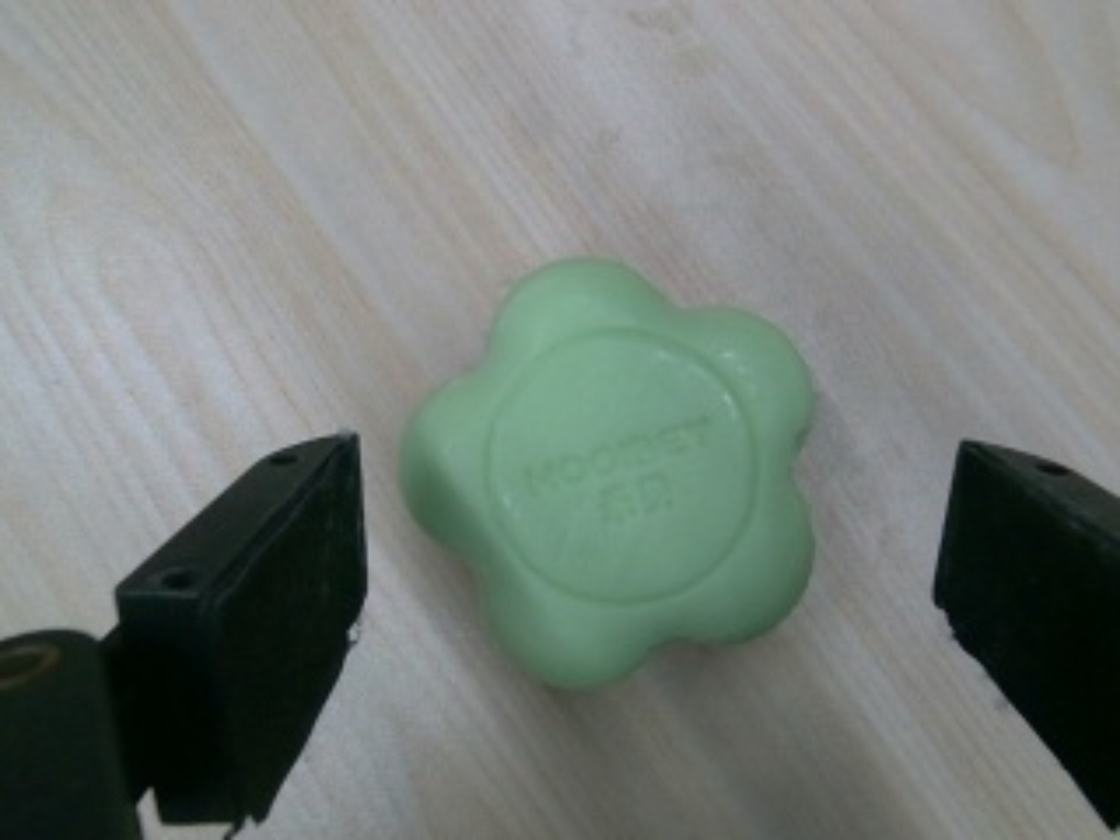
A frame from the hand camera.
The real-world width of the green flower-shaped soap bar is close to 6 cm.
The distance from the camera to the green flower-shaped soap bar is 11 cm.
